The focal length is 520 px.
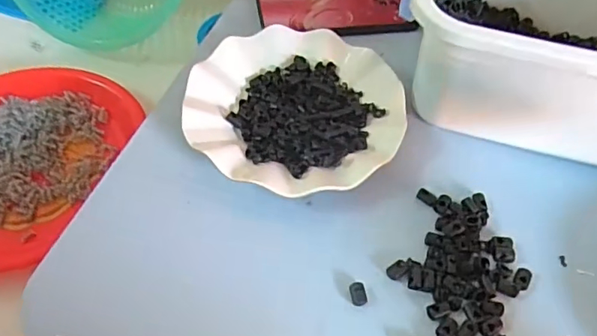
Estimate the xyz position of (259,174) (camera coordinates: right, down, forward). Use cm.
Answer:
(-3.0, 0.5, 40.6)

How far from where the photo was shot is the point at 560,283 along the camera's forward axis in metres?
0.381

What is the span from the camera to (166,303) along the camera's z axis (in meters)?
0.363

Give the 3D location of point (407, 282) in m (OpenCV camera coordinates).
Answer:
(0.078, 0.082, 0.376)

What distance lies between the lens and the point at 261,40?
0.489m

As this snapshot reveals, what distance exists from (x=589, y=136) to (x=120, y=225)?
369 millimetres

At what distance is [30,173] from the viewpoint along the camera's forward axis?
1.593 feet

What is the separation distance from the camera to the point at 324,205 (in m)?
0.410

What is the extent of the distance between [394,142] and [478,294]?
13.6cm

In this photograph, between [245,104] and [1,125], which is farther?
[1,125]

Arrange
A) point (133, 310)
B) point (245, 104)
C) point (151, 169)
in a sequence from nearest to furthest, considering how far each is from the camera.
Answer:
point (133, 310) → point (151, 169) → point (245, 104)

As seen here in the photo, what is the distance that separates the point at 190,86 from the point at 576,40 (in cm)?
37.4

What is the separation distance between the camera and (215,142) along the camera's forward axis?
0.424m

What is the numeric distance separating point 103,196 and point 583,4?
45.5 centimetres

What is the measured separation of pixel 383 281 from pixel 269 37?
9.83 inches

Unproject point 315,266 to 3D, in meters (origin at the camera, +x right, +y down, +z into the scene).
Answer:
(0.012, 0.072, 0.382)

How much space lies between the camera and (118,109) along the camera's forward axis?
527mm

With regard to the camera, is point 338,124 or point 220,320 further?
point 338,124

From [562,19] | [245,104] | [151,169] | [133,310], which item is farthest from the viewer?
[562,19]

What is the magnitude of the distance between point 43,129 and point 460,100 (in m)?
0.390

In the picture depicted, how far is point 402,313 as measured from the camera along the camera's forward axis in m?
0.362

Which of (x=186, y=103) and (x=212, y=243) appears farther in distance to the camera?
(x=186, y=103)

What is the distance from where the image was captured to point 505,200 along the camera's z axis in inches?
16.62
